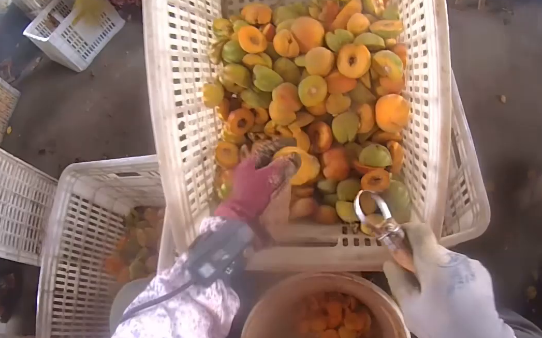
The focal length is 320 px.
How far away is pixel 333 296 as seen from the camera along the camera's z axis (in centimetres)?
58.6

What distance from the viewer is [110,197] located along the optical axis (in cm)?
77.5

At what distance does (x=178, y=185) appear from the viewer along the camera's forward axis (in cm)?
42.1

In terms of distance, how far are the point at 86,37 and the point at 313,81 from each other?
123.8 centimetres

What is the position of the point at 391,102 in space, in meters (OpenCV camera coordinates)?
(0.170, -0.099, 0.429)

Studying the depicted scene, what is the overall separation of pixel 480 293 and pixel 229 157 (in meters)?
0.44

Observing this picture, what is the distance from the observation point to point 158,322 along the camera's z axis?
0.848 ft

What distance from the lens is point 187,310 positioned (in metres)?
0.28

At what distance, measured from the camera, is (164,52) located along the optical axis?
0.38 m

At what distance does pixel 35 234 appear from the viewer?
30.37 inches

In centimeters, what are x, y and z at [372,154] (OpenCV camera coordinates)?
(15.5, -2.5, 47.4)

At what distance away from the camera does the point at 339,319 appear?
0.57 m

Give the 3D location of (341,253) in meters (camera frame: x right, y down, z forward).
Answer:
(0.135, 0.161, 0.585)

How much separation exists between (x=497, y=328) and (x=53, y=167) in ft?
4.56

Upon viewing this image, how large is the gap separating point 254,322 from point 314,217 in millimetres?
196

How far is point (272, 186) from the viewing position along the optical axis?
36.3cm
